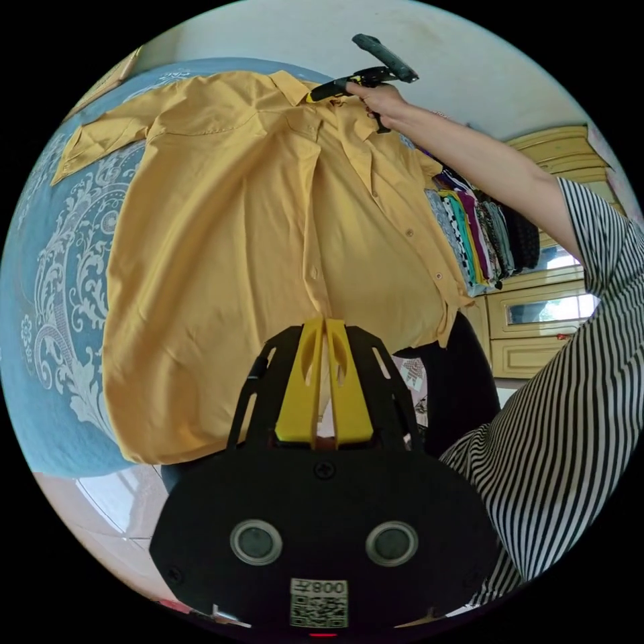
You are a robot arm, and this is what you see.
**Question:** Point (353,398) nearer to the lens than point (323,250)? True or false?
**Answer:** True

**Question:** Estimate how far from the lens point (359,422) is.
**Answer:** 66 mm

**Question:** Point (182,382) and point (353,398): distance?
**Answer:** 180 mm

**Question:** Check if point (361,414) is closer to camera than point (302,484). True or false?
**Answer:** False

**Question:** At what distance from the camera does point (363,432) appear?
**Answer:** 63 mm

**Question:** Checking: how far is point (182,382) from my camera right now?
**Answer:** 157 mm

**Question:** Between point (363,432) and point (359,422), what's the distance?
**Answer:** 4 mm

